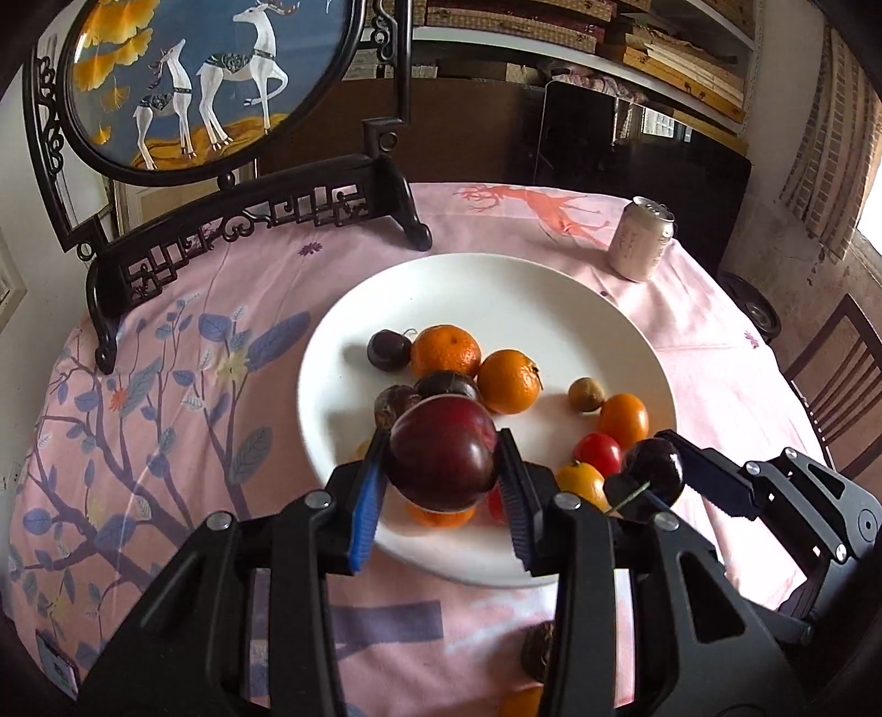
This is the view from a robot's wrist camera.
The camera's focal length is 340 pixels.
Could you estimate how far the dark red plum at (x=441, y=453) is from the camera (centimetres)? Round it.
10 cm from the camera.
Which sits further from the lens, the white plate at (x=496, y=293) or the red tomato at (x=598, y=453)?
My answer is the white plate.
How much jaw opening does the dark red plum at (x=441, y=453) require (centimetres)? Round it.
Probably around 3 cm.
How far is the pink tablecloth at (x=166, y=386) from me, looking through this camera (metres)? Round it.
I'd estimate 0.21 m.
